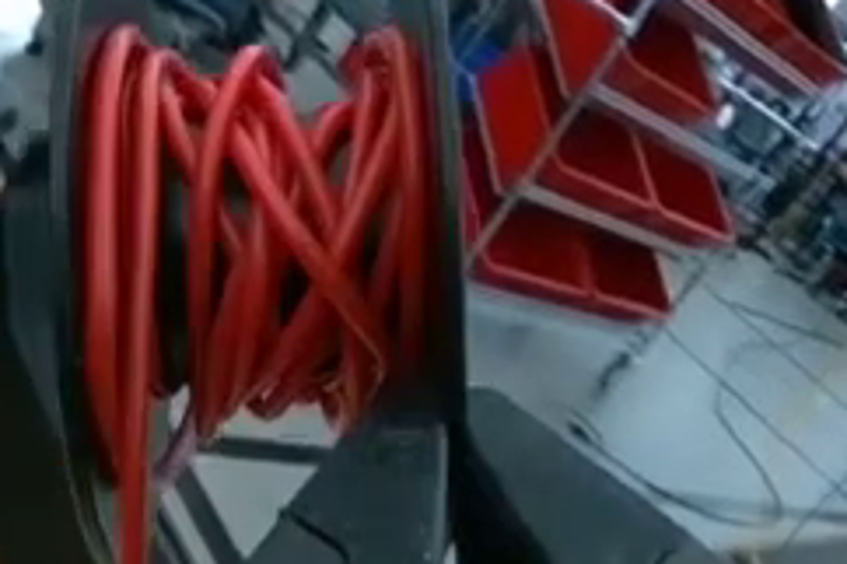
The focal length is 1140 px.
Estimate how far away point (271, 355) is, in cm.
11.5
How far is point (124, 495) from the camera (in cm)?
11.1
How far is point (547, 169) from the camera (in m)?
3.14
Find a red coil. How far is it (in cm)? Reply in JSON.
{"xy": [309, 204], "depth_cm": 11.3}
